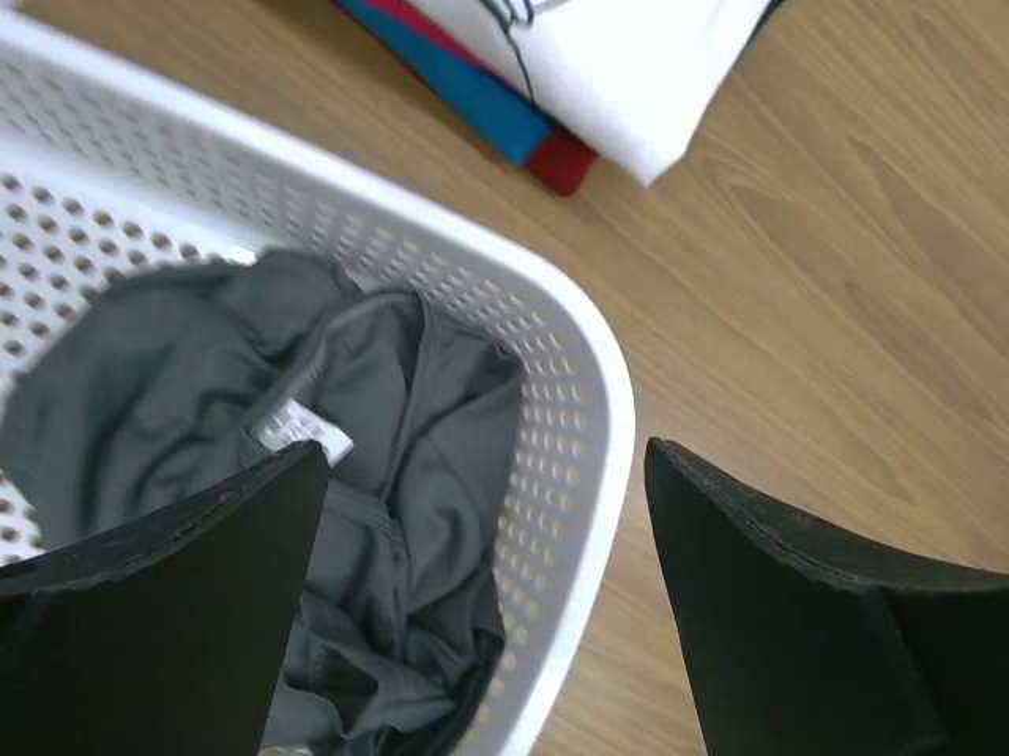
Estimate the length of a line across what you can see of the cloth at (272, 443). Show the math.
Actual size ≈ 21.2 cm
Endpoints: (108, 291), (499, 653)
Size in pixels = sqrt((499 - 108)^2 + (653 - 291)^2) = 533 px
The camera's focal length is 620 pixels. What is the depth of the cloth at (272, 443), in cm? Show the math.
Distance = focal length * actual size / size in pixels = 620 * 21.2 / 533 = 24.7 cm
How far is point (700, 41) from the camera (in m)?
0.242
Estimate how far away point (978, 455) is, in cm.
40.4
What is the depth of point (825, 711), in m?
0.071
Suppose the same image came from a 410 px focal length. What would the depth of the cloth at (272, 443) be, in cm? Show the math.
Distance = focal length * actual size / size in pixels = 410 * 21.2 / 533 = 16.3 cm
